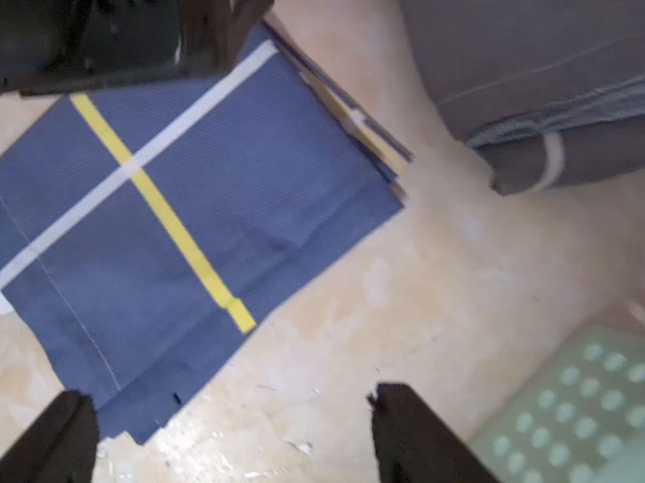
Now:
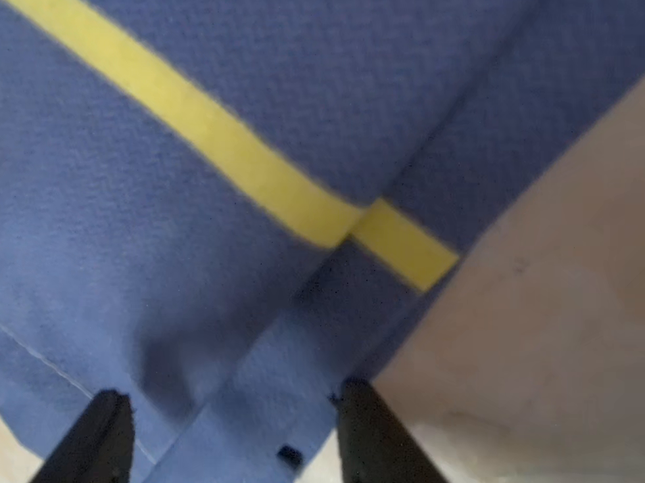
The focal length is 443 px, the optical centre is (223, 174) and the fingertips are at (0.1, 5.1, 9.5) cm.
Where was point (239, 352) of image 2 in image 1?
[174, 343]
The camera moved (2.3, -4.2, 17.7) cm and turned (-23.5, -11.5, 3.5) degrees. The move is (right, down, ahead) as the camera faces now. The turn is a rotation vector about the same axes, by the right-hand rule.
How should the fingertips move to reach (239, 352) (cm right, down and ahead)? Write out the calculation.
Same point in image 1: (174, 343)
Lens distortion: small, but non-square pixels can throw off triangulation
Depth by eye ≈ 9.4 cm
Right of the camera ≈ 0.3 cm
Down from the camera ≈ 3.5 cm
From the fingertips = (right, down, depth) - fingertips = (0.3, 3.5, 9.4) - (0.1, 5.1, 9.5) = (0.2, -1.6, -0.1) cm
Between the fingers? maybe
